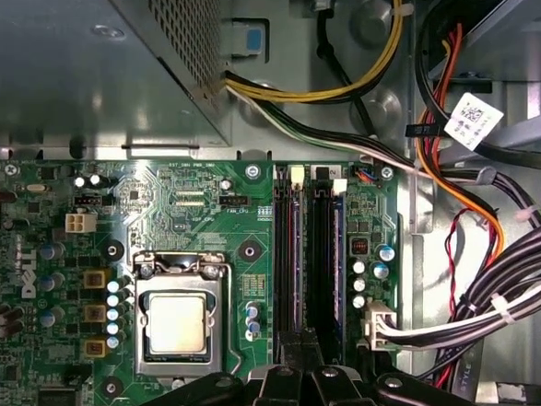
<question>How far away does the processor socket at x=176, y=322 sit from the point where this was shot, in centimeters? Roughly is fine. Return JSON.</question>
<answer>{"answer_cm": 19}</answer>
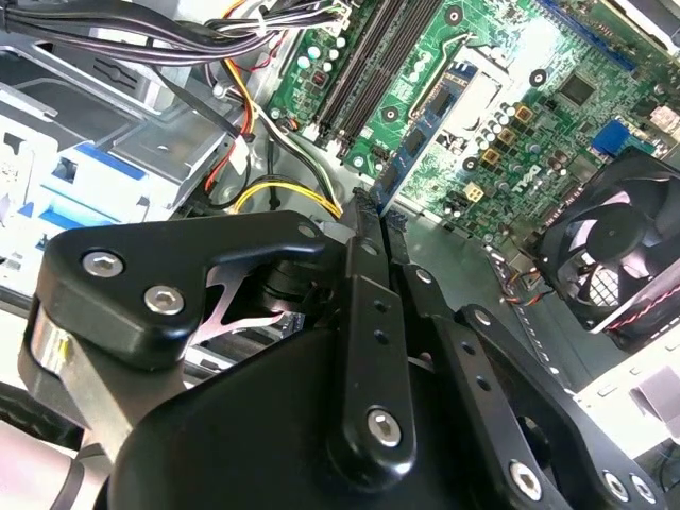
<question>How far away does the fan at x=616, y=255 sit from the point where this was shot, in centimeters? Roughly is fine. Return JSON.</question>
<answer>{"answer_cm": 24}</answer>
